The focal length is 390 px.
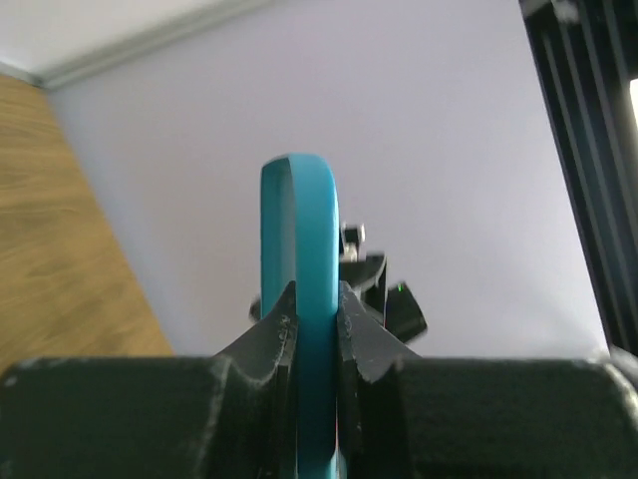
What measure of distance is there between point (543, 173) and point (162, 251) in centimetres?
84.2

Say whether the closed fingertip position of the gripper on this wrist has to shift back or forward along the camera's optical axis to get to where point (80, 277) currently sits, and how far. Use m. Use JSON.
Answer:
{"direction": "forward", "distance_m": 0.452}

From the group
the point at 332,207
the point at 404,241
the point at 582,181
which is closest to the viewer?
the point at 332,207

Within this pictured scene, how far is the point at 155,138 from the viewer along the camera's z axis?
76.8 cm

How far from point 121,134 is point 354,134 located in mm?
462

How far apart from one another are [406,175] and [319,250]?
2.502 feet

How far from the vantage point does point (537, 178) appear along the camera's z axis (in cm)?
85.9

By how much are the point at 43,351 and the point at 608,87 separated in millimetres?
2545

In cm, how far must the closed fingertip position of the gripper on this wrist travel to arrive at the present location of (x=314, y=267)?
4.6

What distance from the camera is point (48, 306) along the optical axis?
1.675ft

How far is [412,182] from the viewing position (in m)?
0.837

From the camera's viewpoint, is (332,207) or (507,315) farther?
(507,315)

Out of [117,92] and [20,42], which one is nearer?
[20,42]

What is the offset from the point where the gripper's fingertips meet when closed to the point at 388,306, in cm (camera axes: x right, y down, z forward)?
(8.2, 6.4, 31.6)

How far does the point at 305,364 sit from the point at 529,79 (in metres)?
0.914

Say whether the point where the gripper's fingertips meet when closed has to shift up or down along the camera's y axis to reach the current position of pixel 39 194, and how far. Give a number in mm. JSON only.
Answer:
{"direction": "up", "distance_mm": 84}

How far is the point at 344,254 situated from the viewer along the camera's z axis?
1.519 ft

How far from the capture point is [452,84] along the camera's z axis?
2.627 ft

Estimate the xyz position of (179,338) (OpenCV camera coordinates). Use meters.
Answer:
(-0.308, 0.220, 0.847)

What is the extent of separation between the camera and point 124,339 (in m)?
0.648

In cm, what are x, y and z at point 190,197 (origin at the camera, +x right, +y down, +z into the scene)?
(-26.5, -8.3, 79.6)

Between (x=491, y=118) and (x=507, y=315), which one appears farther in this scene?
(x=507, y=315)

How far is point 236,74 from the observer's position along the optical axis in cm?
76.2

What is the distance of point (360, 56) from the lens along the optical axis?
776 millimetres

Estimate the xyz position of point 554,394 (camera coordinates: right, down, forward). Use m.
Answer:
(0.020, 0.013, 0.032)

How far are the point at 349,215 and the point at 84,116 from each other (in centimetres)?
55.5

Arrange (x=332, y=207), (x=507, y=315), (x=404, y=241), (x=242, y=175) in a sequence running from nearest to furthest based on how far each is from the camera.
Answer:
(x=332, y=207) → (x=242, y=175) → (x=404, y=241) → (x=507, y=315)
